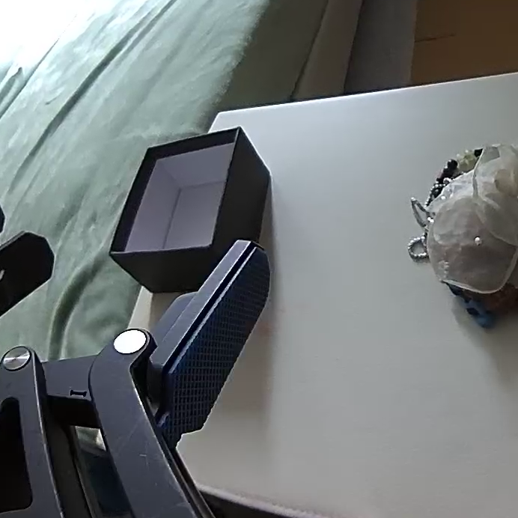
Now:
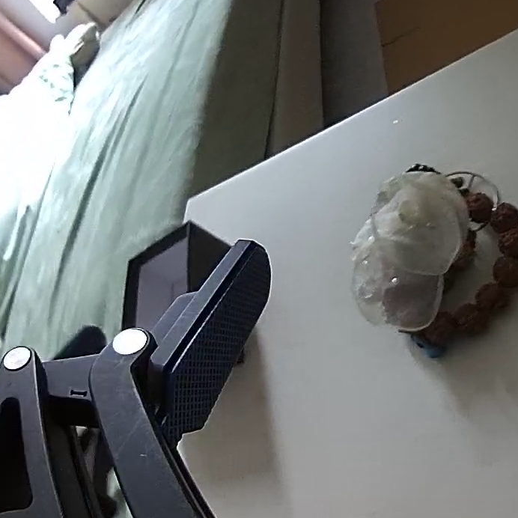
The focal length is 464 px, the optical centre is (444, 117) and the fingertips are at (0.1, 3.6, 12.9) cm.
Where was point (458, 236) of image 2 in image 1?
out of view
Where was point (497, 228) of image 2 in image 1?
out of view
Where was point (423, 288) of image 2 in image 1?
[498, 255]
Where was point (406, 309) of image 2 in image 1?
[480, 270]
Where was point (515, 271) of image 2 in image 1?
out of view
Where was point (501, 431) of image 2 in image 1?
out of view
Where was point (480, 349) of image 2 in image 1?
out of view
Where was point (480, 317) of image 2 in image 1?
out of view
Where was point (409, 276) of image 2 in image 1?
[491, 239]
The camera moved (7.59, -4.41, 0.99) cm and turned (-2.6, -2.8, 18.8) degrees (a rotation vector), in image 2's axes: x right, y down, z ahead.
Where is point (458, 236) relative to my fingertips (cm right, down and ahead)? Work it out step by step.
Same point in image 1: out of view, so can't triangulate
Depth by eye ≈ 24.7 cm
Right of the camera ≈ 0.8 cm
Down from the camera ≈ 6.5 cm
From the fingertips = (right, down, depth) - fingertips = (0.8, 6.5, 24.7) - (0.1, 3.6, 12.9) = (0.7, 2.9, 11.8) cm
Between the fingers? no
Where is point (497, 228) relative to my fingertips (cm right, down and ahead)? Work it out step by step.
Same point in image 1: out of view, so can't triangulate
Depth by eye ≈ 26.3 cm
Right of the camera ≈ 3.1 cm
Down from the camera ≈ 6.5 cm
From the fingertips = (right, down, depth) - fingertips = (3.1, 6.5, 26.3) - (0.1, 3.6, 12.9) = (3.0, 2.9, 13.4) cm
Between the fingers? no
